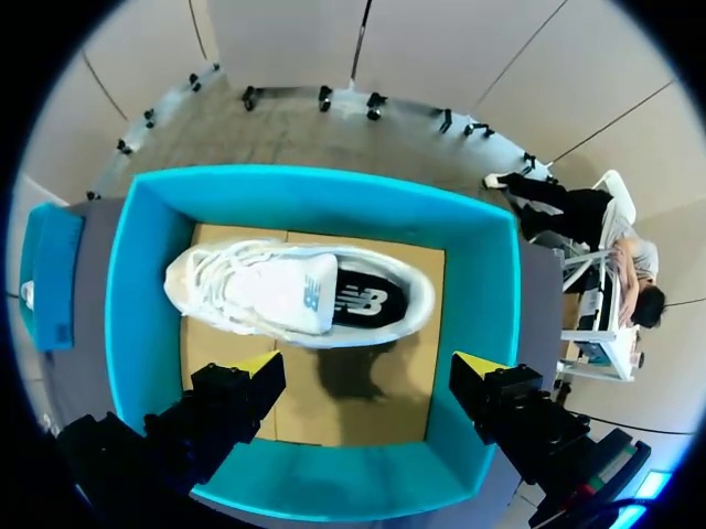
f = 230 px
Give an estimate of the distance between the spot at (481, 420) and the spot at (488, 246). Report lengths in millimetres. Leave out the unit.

185

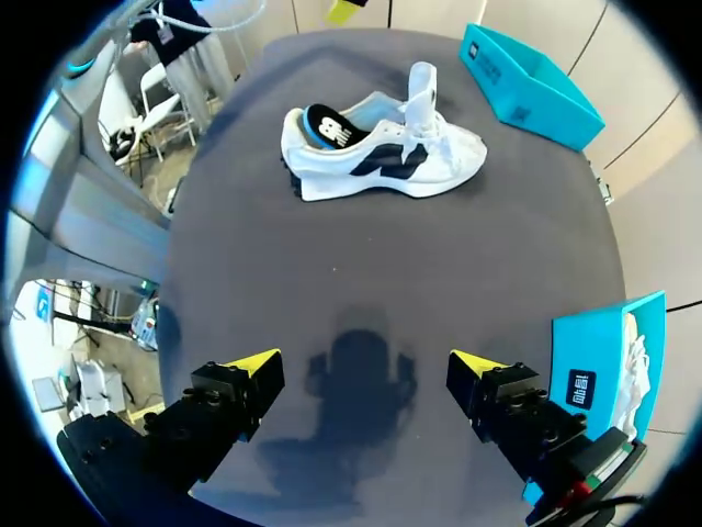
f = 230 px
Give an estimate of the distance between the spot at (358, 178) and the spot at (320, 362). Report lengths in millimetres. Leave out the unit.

237

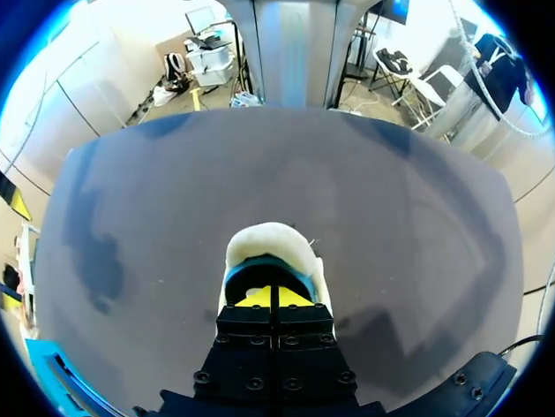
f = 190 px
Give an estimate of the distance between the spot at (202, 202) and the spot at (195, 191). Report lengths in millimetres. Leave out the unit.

23

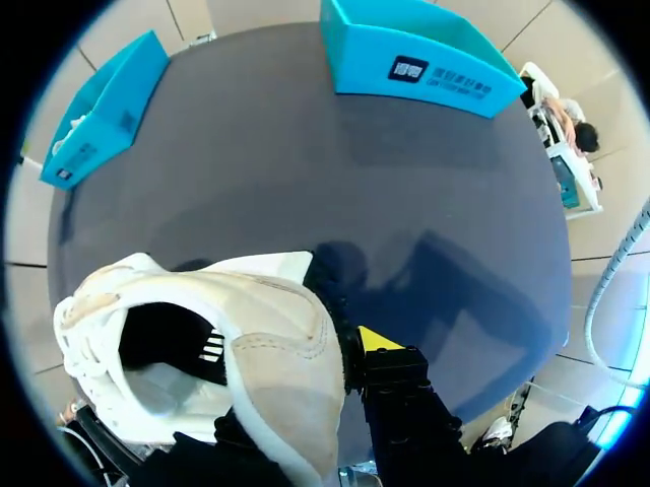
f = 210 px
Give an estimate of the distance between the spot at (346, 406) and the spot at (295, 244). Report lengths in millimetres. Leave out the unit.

241

